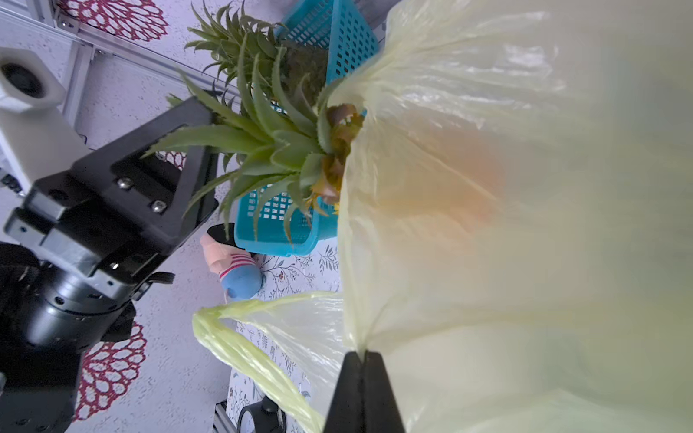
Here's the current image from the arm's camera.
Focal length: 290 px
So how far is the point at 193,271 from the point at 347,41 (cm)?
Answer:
Close to 62.3 cm.
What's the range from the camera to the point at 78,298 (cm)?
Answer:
I'd say 19.7 cm.
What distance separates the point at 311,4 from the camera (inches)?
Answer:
16.5 in from the camera.
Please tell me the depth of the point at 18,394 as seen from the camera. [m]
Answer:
Looks like 0.199 m.
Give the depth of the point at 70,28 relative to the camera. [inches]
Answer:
22.7 in from the camera.
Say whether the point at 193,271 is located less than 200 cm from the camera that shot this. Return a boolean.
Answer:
true
